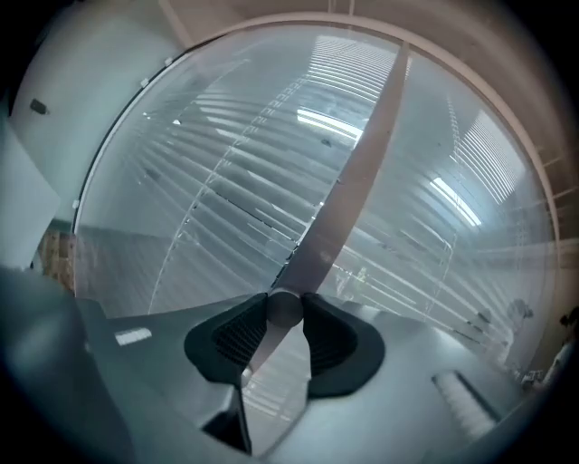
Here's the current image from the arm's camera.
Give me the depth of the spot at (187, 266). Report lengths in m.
0.161 m
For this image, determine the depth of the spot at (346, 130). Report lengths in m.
0.171 m
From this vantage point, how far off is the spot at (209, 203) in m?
0.172 m
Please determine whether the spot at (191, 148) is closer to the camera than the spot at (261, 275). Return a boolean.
false
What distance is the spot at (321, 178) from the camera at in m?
0.161 m
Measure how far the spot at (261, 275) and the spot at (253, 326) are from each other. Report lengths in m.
0.068 m
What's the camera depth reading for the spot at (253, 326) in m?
0.082 m
